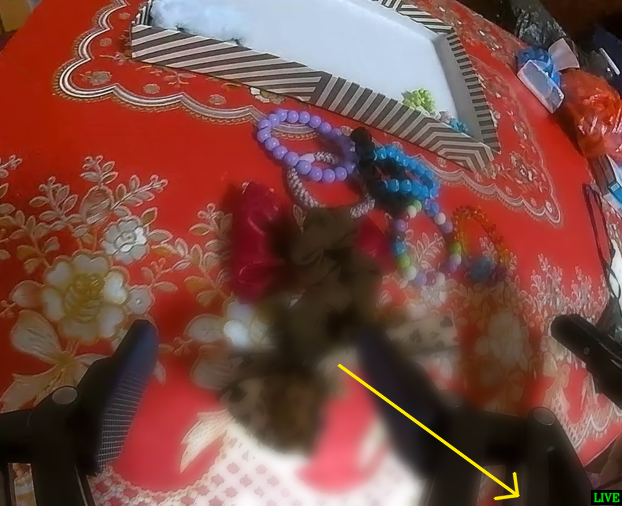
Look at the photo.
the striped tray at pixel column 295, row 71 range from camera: 8.9 in
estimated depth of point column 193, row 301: 7.0 in
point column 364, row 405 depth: 7.7 in
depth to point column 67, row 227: 6.4 in
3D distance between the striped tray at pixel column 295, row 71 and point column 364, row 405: 8.9 in
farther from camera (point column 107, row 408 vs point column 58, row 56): point column 58, row 56
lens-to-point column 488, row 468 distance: 8.4 in
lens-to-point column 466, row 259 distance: 10.5 in
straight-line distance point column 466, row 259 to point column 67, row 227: 11.2 in
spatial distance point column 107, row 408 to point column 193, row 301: 4.5 in
